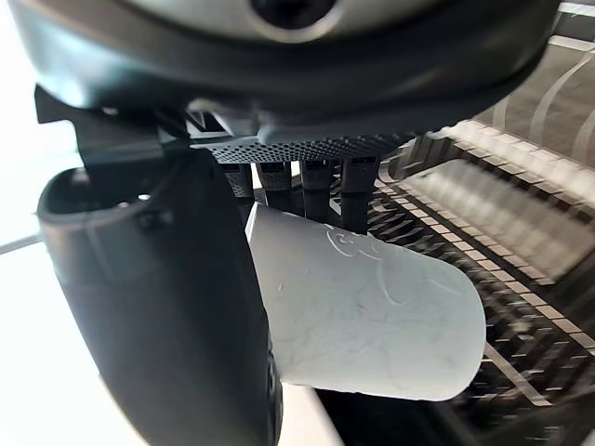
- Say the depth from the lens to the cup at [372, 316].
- about 101 millimetres
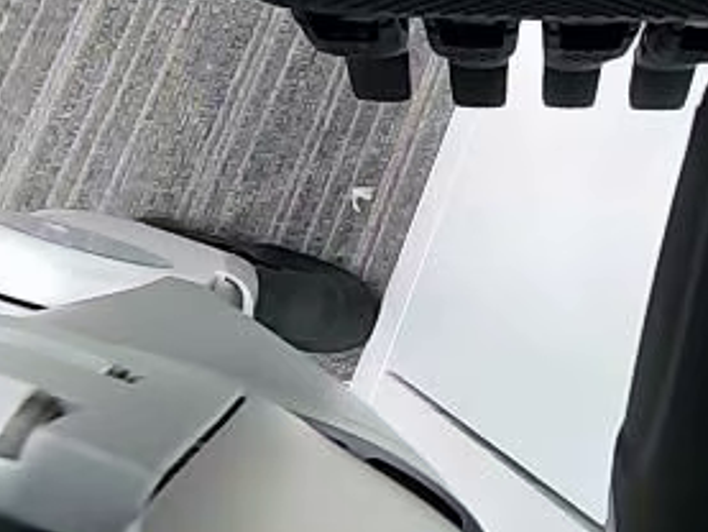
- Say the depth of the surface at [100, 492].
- about 68 millimetres
